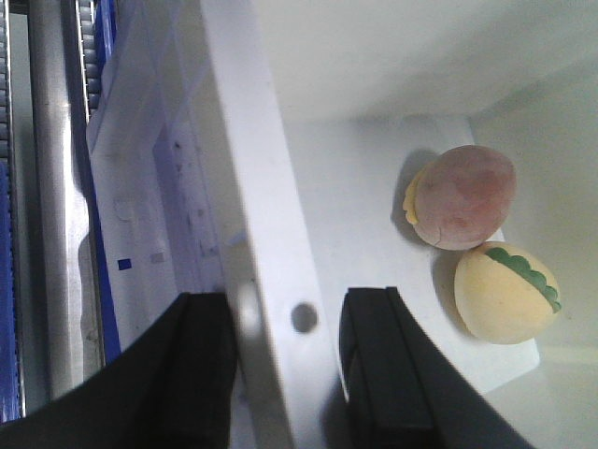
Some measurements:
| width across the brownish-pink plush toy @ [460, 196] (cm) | 8.9 |
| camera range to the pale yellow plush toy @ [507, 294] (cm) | 33.0 |
